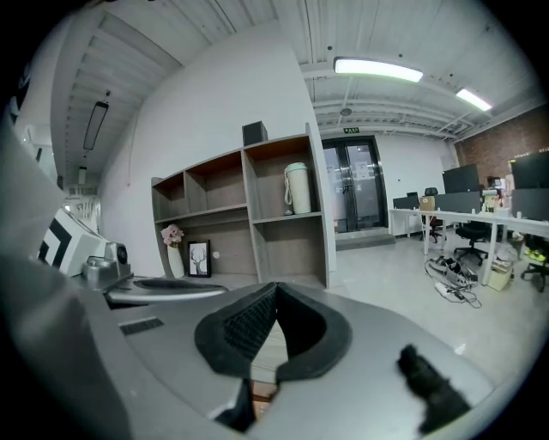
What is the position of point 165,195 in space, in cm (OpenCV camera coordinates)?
(-69.9, -15.3, 65.5)

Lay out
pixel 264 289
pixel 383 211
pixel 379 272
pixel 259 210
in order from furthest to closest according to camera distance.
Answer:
pixel 383 211 > pixel 379 272 > pixel 259 210 > pixel 264 289

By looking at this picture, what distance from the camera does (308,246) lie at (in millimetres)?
554

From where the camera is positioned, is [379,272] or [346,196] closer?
[379,272]

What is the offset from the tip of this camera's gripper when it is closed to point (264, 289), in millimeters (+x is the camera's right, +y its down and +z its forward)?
(-4, 3, -9)

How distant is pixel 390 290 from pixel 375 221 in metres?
2.266

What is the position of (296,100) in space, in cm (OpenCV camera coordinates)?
(9.2, -58.4, 50.0)

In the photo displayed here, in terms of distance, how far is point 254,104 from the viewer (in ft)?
1.777

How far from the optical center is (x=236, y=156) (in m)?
0.487

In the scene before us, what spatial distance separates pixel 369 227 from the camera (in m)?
2.926

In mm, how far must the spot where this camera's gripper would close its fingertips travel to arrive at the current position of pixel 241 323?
50

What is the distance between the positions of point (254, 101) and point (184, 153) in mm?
527

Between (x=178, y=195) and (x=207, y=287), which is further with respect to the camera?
(x=178, y=195)

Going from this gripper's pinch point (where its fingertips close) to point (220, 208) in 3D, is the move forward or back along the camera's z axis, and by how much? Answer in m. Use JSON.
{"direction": "forward", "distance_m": 0.372}

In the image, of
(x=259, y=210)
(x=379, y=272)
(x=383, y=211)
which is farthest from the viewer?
(x=383, y=211)

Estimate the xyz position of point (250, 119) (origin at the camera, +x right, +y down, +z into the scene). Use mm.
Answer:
(-140, -506, 552)

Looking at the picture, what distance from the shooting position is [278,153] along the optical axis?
50.9cm

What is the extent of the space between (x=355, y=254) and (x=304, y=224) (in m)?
2.364

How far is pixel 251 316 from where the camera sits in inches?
2.65

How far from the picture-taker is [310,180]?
49.3 centimetres

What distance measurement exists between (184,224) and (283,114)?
79.7cm

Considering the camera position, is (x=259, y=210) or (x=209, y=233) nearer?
(x=259, y=210)

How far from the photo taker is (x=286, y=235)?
57.2 cm

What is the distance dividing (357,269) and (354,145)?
2.994 m

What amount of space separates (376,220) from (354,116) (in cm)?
252.9

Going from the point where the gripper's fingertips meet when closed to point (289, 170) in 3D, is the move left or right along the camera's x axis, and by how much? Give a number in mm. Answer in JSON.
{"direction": "right", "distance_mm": 51}

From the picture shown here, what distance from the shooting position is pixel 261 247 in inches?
20.40
